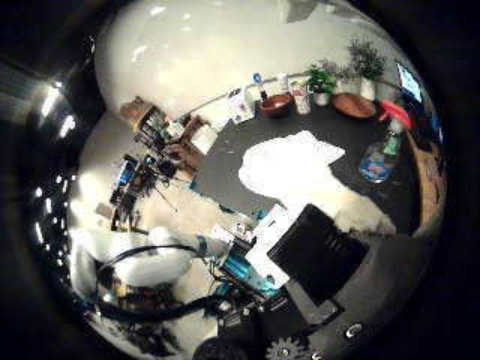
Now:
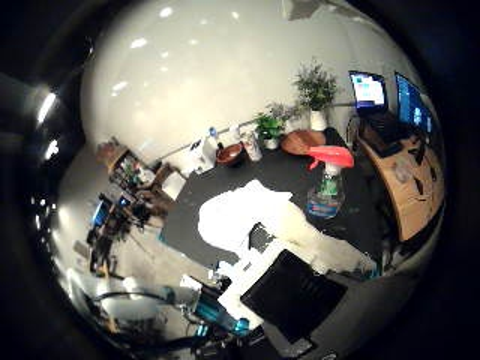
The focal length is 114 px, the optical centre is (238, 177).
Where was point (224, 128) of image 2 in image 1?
[267, 78]
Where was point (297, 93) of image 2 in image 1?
[349, 58]
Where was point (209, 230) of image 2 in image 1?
[253, 176]
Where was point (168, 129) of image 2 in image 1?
[201, 80]
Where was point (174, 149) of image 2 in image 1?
[206, 101]
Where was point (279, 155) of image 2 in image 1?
[329, 112]
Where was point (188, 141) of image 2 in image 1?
[222, 92]
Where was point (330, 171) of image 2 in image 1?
[396, 128]
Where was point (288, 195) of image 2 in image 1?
[341, 152]
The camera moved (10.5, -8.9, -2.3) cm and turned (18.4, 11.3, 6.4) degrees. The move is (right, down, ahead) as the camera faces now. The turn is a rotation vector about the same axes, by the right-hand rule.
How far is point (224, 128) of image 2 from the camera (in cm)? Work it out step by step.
In image 1: (267, 78)
Lens distortion: too large to triangulate
Depth ≈ 93.6 cm
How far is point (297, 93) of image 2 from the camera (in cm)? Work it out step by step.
In image 1: (349, 58)
Lens distortion: too large to triangulate
Depth ≈ 57.0 cm
